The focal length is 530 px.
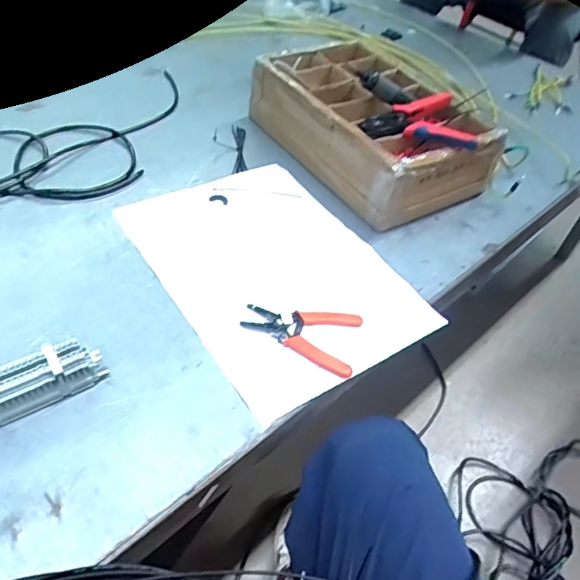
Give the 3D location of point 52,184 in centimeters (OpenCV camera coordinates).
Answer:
(-38.1, -16.9, 85.0)

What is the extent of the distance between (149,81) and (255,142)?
0.319 m

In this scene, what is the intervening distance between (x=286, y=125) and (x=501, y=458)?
0.830 meters

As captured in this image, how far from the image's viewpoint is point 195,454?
0.552 metres

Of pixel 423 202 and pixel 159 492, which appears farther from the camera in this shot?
pixel 423 202

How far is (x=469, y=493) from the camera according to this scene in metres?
1.053

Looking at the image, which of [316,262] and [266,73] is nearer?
[316,262]

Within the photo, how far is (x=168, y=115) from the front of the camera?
1.039m

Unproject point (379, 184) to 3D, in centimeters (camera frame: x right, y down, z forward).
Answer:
(13.7, -16.1, 81.0)

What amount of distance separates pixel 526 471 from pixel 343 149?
2.580ft

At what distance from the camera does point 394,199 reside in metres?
0.806

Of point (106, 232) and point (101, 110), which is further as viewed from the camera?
point (101, 110)

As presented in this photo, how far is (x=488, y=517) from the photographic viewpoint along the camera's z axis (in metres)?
1.014

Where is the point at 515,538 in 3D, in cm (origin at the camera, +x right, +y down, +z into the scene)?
(41.7, 45.9, 98.0)

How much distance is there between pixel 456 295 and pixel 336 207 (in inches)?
9.52

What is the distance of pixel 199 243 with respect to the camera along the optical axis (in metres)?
0.788

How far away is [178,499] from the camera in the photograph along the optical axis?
1.703 feet

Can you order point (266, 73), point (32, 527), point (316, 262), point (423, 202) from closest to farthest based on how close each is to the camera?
point (32, 527) < point (316, 262) < point (423, 202) < point (266, 73)

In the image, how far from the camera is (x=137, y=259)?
0.748m

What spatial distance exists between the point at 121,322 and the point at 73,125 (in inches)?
19.22

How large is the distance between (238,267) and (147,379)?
0.719 feet

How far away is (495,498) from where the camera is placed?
3.446 ft

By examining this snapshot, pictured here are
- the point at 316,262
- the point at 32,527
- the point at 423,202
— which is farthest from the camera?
the point at 423,202
